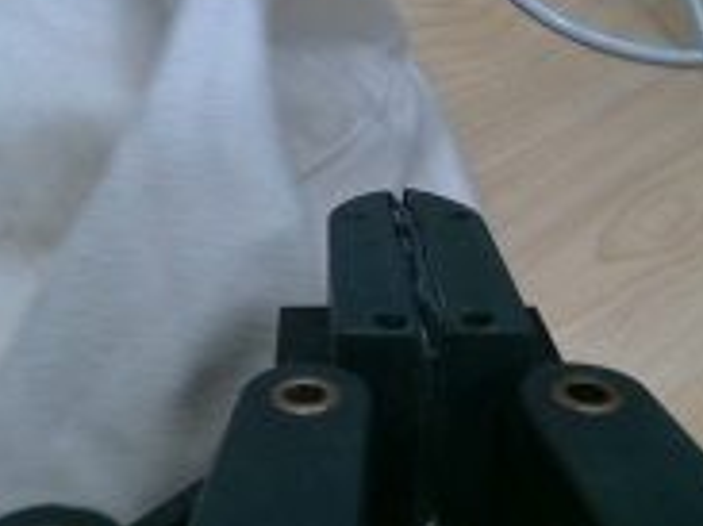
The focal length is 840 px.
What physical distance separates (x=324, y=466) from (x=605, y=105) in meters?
0.27

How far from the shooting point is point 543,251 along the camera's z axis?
26.0 centimetres

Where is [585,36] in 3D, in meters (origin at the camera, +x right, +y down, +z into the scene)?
(0.091, -0.088, 0.324)

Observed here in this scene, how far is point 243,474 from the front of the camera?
6.4 centimetres

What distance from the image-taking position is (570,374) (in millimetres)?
77

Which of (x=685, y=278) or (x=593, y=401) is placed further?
(x=685, y=278)

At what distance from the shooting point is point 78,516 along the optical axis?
62mm

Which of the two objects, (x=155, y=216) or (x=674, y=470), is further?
(x=155, y=216)

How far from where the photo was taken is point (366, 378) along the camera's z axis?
83 millimetres

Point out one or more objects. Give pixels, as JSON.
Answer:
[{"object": "cap", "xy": [74, 197]}]

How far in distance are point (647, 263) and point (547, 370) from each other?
0.658ft

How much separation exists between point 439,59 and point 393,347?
9.56 inches

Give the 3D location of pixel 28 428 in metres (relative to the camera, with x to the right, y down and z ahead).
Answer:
(-0.052, 0.027, 0.134)

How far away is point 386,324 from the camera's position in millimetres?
86

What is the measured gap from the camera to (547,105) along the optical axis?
301mm

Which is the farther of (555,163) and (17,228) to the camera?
(555,163)

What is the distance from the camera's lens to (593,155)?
289mm

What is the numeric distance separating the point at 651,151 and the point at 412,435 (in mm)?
239
